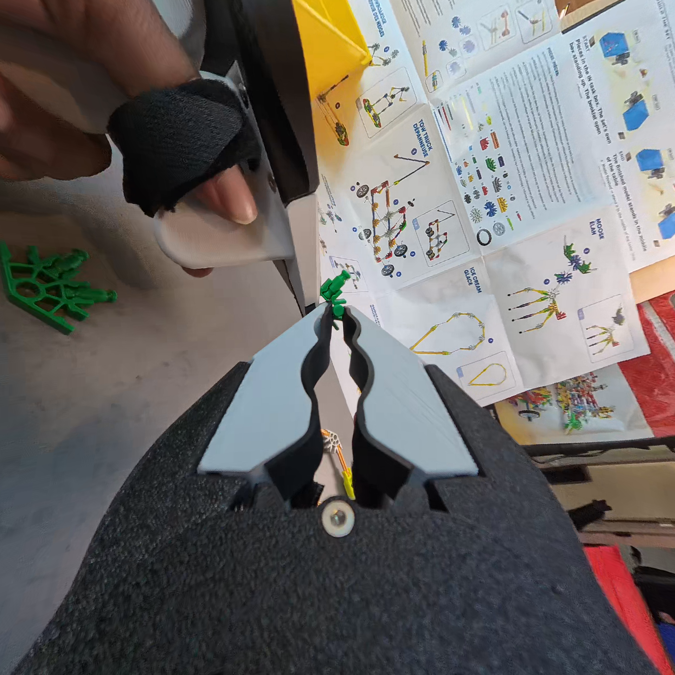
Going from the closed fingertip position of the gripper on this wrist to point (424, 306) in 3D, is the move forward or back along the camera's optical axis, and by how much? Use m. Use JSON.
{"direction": "forward", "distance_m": 0.226}

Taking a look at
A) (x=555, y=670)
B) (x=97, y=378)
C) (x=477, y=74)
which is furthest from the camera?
(x=477, y=74)

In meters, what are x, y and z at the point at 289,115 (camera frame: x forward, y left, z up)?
(0.087, 0.015, 0.068)

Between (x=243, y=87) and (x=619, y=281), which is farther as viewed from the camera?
(x=619, y=281)

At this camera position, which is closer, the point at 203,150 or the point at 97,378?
the point at 203,150

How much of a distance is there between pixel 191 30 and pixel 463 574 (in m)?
0.151

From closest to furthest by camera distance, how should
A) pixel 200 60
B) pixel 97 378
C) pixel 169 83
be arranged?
pixel 169 83
pixel 200 60
pixel 97 378

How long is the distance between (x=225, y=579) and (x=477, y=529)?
43 millimetres

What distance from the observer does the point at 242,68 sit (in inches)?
3.27

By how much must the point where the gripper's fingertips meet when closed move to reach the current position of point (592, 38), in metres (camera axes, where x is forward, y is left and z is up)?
(0.162, -0.283, 0.318)

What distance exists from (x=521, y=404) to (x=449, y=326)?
0.644ft

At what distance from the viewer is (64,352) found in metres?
0.112

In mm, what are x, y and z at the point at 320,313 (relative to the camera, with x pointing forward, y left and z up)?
(123, 8, 10)

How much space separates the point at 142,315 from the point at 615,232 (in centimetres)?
46.4

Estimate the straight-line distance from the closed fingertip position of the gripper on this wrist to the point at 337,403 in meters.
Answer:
0.121

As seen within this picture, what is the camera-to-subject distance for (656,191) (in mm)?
330

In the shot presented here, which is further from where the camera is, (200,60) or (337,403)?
(337,403)

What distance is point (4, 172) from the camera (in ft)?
0.274

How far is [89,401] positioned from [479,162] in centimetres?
41.0

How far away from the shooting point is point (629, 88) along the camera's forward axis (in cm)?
31.8

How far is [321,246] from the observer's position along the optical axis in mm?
316

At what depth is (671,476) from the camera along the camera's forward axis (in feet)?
10.053

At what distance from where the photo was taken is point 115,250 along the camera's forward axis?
14.0 centimetres

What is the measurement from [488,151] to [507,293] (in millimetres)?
165

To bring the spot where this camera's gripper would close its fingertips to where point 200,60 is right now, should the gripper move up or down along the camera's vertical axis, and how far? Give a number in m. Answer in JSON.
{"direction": "up", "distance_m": 0.080}

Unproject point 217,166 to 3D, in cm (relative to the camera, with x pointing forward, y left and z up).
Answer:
(8.5, 3.6, 5.1)

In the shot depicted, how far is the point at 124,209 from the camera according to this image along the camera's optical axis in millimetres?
149
